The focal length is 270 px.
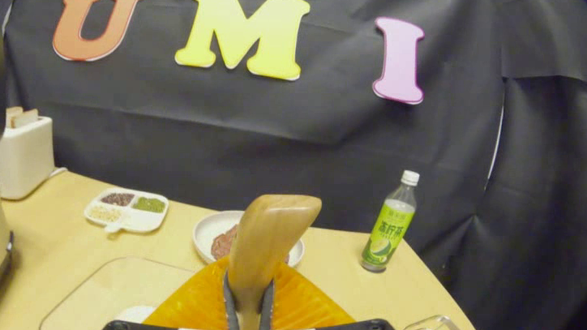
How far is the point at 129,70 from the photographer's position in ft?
1.80

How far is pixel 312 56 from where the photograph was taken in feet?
2.14

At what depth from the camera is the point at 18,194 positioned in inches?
11.30

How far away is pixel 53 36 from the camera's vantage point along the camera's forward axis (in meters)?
0.43

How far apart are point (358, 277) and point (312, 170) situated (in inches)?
14.89

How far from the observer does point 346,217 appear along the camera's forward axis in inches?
29.83

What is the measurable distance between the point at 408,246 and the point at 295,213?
0.57 metres

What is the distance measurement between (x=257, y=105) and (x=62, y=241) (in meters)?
0.57

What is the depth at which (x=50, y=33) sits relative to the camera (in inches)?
16.55

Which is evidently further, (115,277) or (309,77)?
(309,77)

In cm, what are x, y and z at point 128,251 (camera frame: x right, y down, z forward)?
(-24.5, 15.7, 31.9)

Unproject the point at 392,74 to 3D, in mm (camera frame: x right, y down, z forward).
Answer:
(295, -283, 662)

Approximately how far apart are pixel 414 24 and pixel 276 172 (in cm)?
68.4

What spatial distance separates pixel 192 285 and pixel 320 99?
2.116 ft

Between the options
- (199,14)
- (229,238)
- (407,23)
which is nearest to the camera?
(229,238)

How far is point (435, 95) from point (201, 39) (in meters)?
0.71

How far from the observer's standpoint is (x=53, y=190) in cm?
38.8

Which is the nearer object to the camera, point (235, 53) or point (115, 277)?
point (115, 277)

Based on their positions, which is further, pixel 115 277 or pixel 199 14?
pixel 199 14

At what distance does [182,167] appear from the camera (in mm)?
655

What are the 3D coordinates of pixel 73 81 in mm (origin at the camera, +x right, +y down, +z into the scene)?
(-603, -273, 496)

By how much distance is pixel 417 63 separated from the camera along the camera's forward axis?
0.66 metres

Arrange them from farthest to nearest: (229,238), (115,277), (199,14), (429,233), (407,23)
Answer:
(429,233), (407,23), (199,14), (229,238), (115,277)
